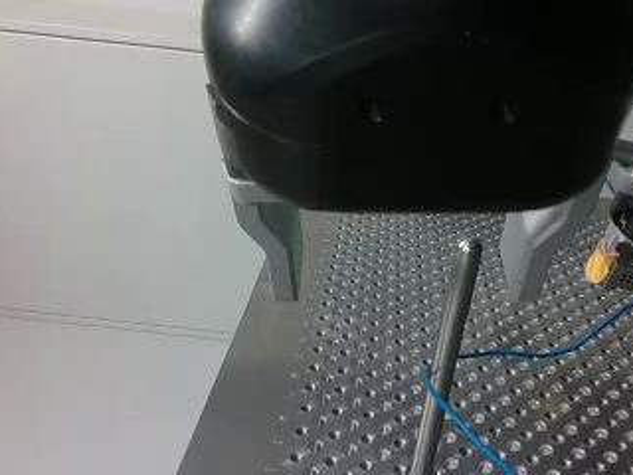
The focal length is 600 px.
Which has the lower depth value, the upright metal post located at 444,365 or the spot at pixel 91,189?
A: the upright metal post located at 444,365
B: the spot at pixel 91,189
A
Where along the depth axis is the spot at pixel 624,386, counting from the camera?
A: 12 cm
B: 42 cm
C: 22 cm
B
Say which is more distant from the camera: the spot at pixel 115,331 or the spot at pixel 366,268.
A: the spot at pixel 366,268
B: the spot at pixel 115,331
B
